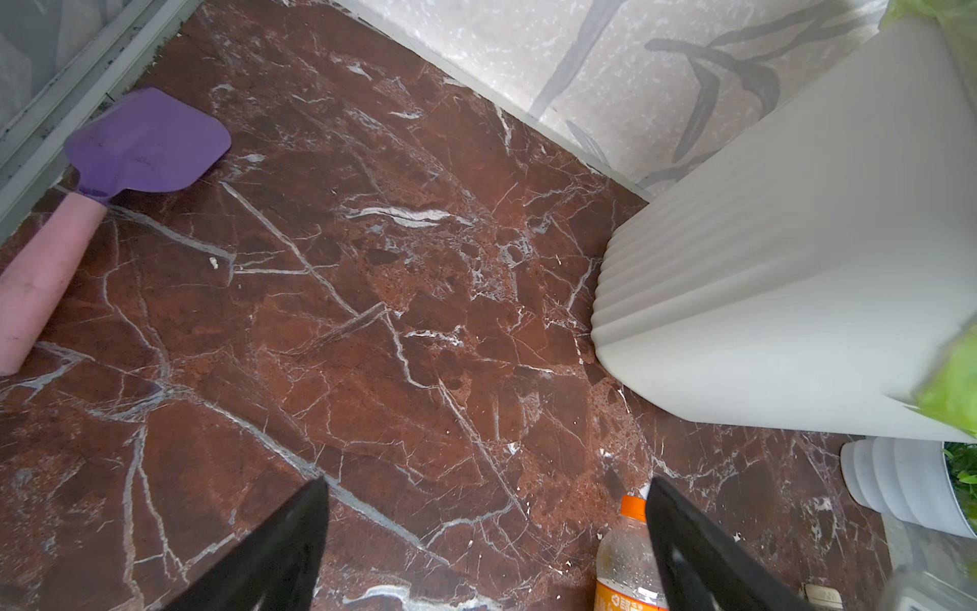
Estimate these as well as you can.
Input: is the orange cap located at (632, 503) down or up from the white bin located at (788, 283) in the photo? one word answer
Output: down
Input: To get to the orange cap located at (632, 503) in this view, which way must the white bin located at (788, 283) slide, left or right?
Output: left
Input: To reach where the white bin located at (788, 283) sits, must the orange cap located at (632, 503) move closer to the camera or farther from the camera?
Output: closer
